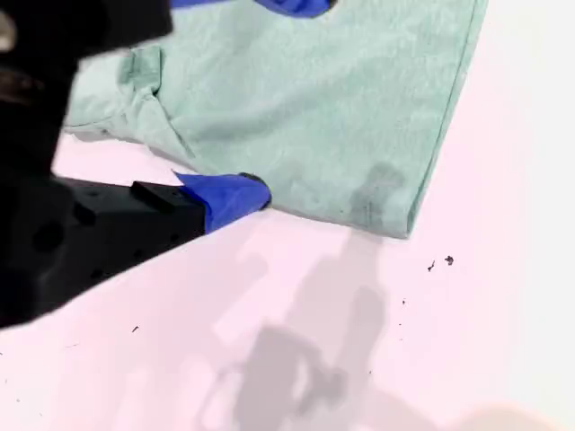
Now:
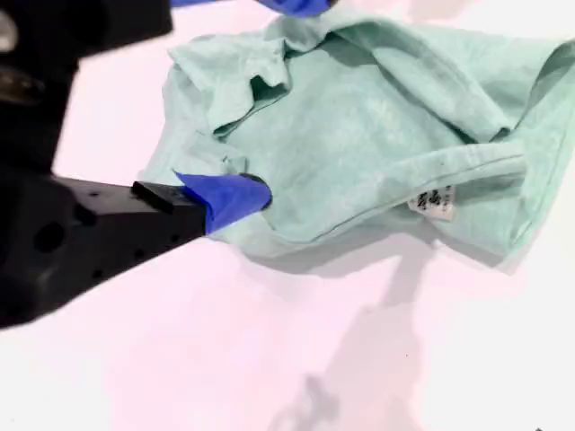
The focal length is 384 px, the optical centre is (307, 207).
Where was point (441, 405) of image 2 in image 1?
[337, 312]
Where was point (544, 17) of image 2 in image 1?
out of view
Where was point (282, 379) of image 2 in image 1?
[192, 302]
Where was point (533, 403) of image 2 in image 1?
[422, 301]
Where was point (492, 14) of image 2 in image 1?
out of view
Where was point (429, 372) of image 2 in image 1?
[331, 280]
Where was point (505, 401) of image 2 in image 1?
[397, 302]
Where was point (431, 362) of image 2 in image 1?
[334, 269]
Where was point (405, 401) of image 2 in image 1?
[305, 312]
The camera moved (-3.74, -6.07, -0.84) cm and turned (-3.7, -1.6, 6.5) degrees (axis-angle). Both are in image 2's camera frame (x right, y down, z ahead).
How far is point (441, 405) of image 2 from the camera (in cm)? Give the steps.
Match in image 1: (337, 312)
Lens distortion: too large to triangulate
Estimated depth ≈ 17.7 cm
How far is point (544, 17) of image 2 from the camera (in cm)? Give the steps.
Match in image 1: out of view, so can't triangulate
Estimated depth ≈ 16.3 cm
